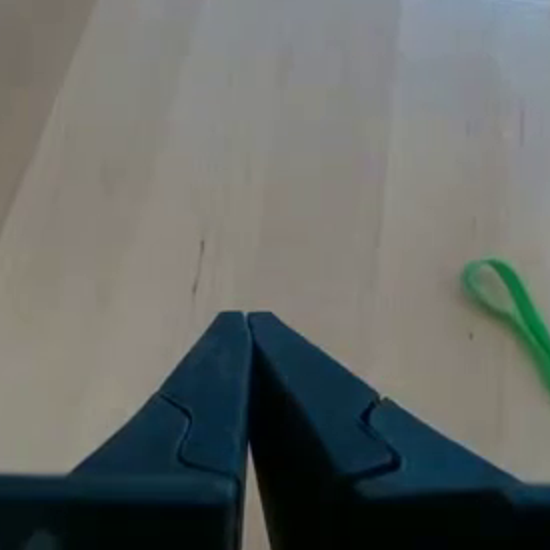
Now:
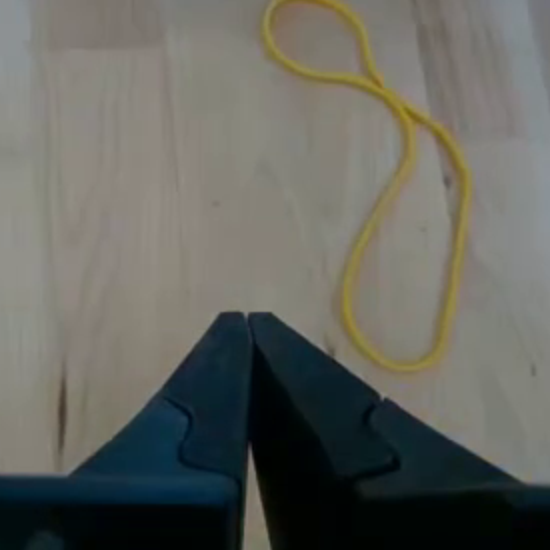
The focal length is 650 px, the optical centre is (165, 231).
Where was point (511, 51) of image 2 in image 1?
out of view
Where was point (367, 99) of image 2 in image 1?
out of view
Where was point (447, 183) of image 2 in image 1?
out of view
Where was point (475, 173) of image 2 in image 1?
out of view
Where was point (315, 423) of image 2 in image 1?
on the gripper
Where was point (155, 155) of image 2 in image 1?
out of view
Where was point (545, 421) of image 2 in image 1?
out of view
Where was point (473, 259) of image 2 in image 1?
out of view
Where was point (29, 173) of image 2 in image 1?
out of view
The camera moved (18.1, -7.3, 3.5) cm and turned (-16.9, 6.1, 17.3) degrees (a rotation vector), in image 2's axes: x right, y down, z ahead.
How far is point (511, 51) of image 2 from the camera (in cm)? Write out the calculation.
Same point in image 1: out of view, so can't triangulate
Estimated depth ≈ 24.3 cm
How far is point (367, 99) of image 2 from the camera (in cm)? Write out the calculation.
Same point in image 1: out of view, so can't triangulate
Estimated depth ≈ 23.3 cm
